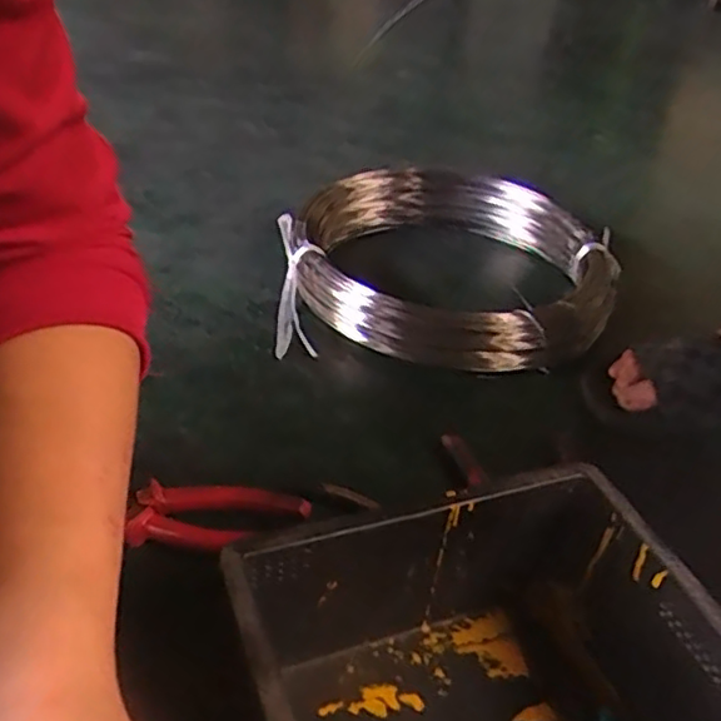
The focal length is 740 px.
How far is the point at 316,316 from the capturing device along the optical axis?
0.79 metres

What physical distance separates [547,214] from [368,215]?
0.23 metres

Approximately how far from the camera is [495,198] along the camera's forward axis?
0.99 meters

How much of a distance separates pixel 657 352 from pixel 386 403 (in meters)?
0.27

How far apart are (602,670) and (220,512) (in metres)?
0.28

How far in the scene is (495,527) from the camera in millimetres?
519

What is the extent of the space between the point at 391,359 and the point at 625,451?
0.794 ft

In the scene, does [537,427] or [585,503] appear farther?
[537,427]

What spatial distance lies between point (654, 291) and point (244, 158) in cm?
72.8

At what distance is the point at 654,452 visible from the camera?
671mm

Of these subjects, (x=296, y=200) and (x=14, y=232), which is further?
(x=296, y=200)

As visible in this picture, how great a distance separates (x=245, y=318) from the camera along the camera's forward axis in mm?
793

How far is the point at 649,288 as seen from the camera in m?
0.91

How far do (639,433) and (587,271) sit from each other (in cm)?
26.3

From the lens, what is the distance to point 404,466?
2.067ft

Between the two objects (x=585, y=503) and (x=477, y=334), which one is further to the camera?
(x=477, y=334)

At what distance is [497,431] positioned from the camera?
710mm

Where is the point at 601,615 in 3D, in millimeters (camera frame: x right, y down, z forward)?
(159, 168, 484)

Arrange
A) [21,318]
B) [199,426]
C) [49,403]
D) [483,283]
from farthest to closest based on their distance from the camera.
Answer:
1. [483,283]
2. [199,426]
3. [21,318]
4. [49,403]

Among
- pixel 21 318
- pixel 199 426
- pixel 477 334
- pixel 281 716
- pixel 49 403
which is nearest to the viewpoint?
pixel 49 403

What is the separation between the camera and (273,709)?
32.0 centimetres

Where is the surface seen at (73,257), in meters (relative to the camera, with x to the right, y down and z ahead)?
(-0.108, -0.039, 0.276)

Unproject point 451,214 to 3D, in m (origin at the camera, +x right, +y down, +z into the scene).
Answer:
(0.126, -0.202, 1.018)
